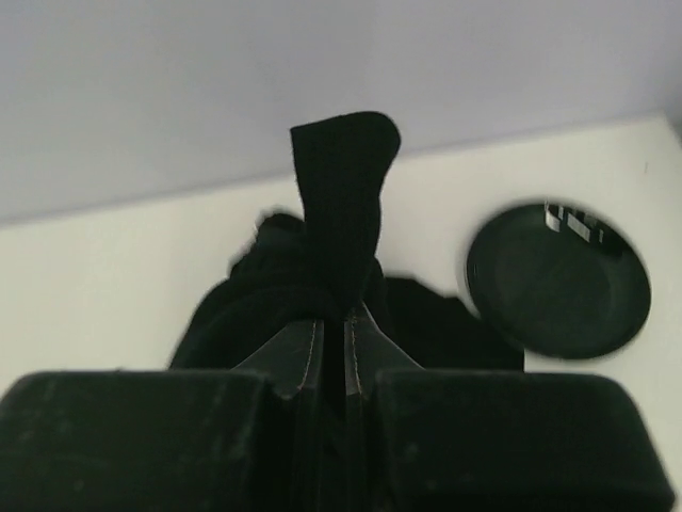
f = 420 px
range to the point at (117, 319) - 15.2 in
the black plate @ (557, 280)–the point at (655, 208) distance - 5.2 in
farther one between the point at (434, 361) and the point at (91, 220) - the point at (91, 220)
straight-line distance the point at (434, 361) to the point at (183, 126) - 11.2 in
